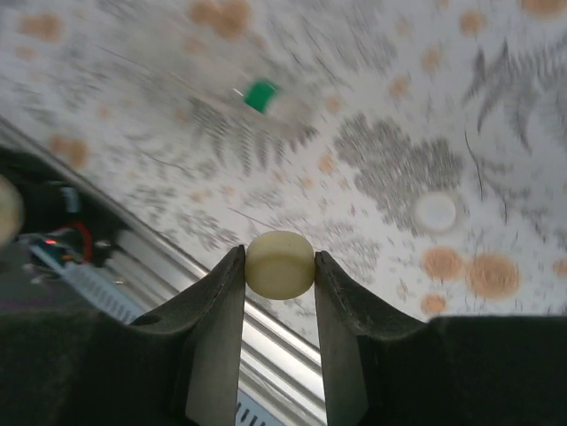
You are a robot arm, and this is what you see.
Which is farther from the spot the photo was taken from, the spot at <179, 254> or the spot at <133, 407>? Between the spot at <179, 254> and the spot at <133, 407>, the object deeper in the scene is the spot at <179, 254>.
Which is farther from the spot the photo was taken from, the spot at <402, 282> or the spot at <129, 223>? Between the spot at <402, 282> and the spot at <129, 223>, the object deeper in the scene is the spot at <129, 223>.
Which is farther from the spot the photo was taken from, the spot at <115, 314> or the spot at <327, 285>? Between the spot at <115, 314> and the spot at <327, 285>, the object deeper in the scene is the spot at <115, 314>.
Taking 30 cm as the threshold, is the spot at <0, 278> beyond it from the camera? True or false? true
